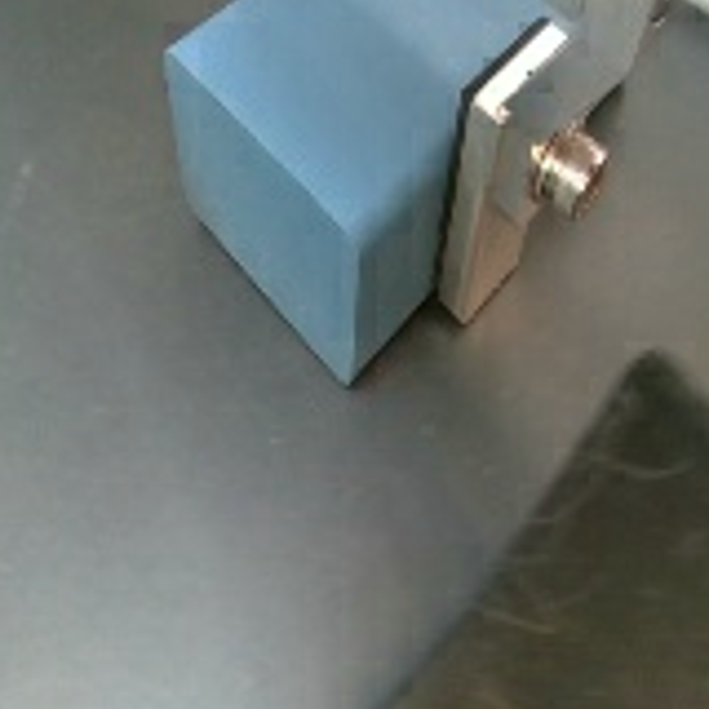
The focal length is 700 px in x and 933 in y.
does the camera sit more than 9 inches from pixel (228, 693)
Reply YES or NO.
NO
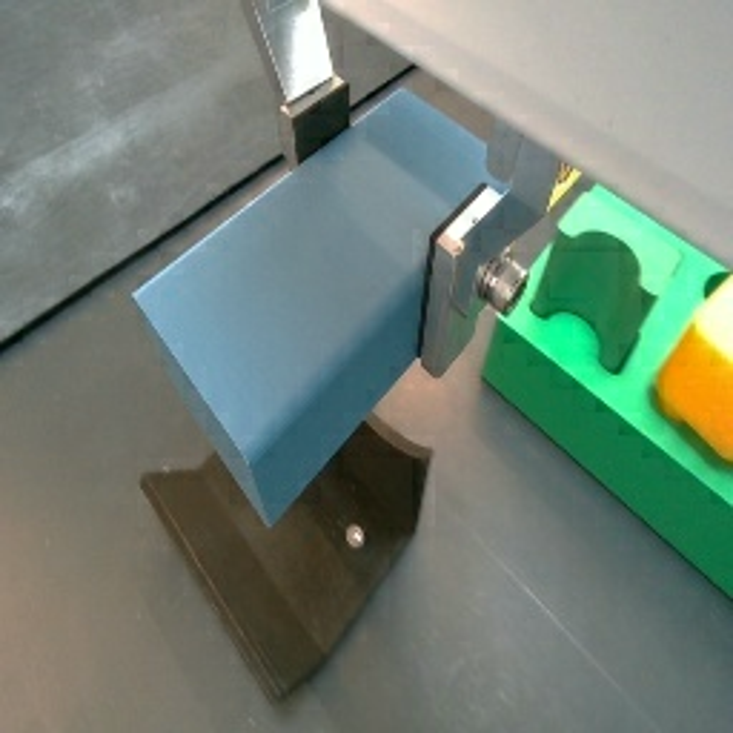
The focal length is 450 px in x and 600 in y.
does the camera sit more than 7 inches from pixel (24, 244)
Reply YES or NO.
YES
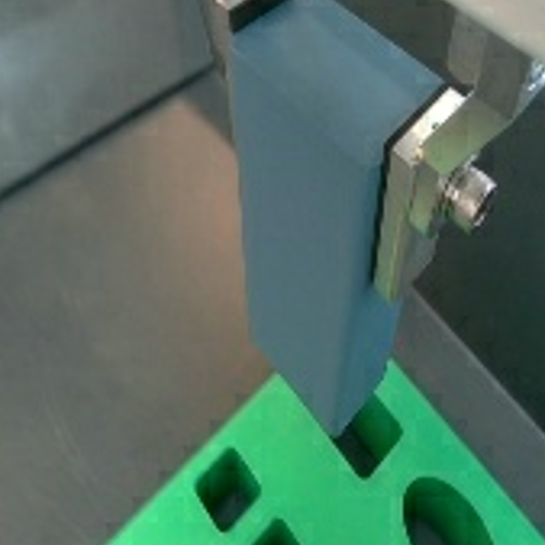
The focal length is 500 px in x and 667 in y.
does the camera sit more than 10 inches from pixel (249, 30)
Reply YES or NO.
NO
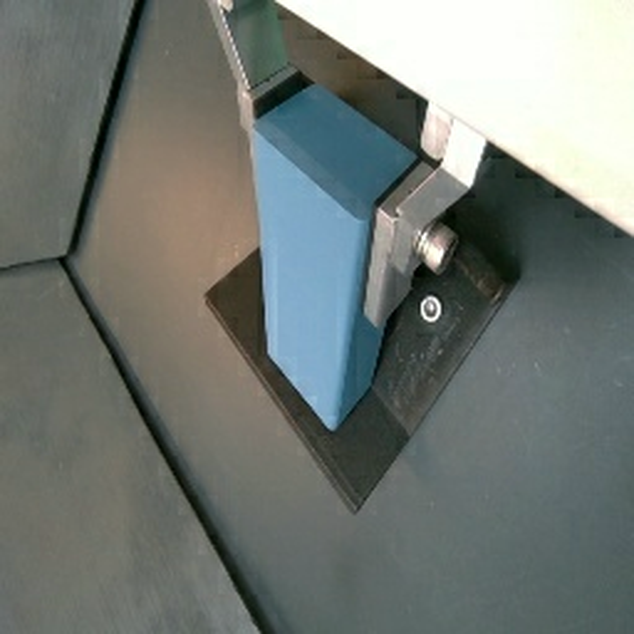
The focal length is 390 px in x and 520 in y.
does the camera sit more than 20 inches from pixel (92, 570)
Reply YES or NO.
NO
